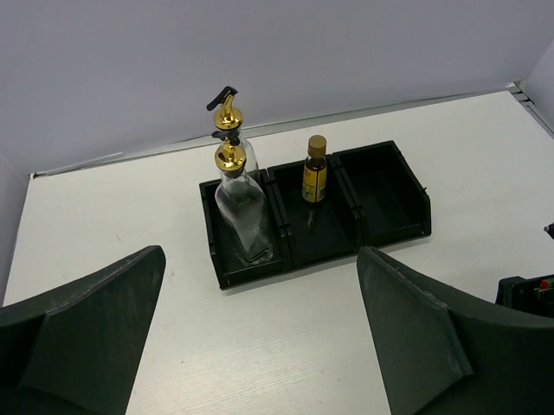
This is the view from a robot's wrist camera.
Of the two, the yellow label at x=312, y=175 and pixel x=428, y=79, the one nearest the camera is the yellow label at x=312, y=175.
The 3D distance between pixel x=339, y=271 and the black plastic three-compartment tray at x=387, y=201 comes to 173 millimetres.
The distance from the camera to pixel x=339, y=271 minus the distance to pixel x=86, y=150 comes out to -163 millimetres.
